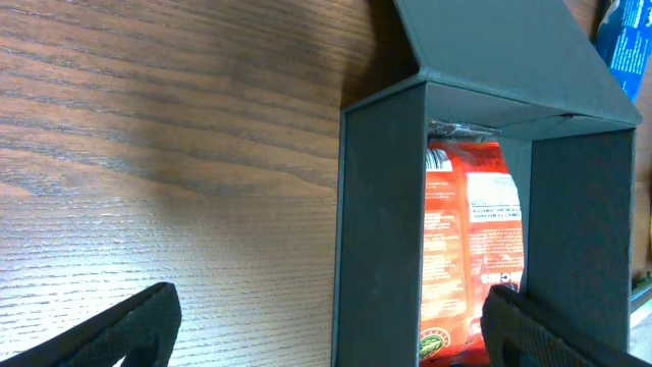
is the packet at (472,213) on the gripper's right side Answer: Yes
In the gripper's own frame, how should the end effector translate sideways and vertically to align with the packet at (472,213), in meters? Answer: Right: 0.091 m, then down: 0.036 m
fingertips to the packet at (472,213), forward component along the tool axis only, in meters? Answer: 0.108 m
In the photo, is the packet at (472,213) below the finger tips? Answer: No
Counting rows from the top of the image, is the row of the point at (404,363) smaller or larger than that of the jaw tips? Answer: Larger
